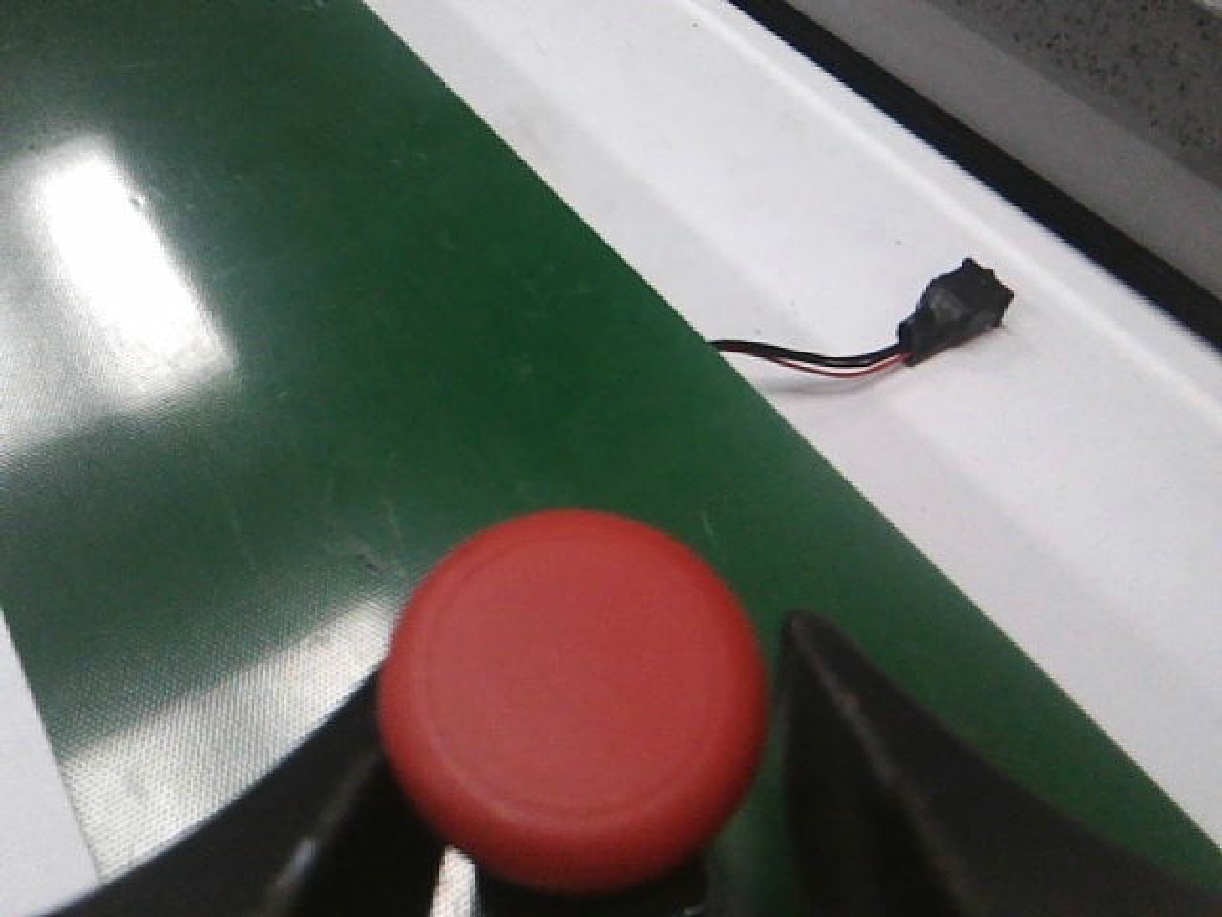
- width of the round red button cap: 3.4 centimetres
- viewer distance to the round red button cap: 8.2 centimetres
